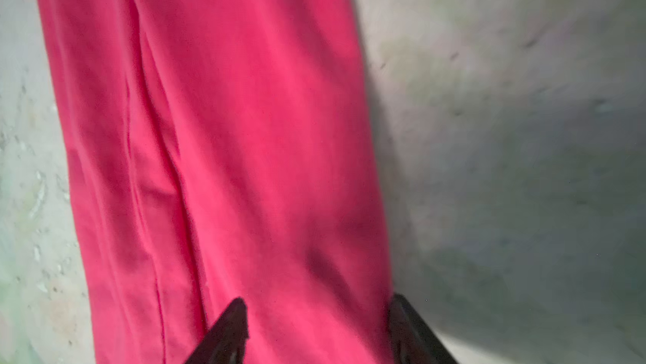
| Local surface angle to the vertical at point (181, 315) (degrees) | 83 deg |
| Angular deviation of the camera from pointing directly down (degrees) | 20 deg |
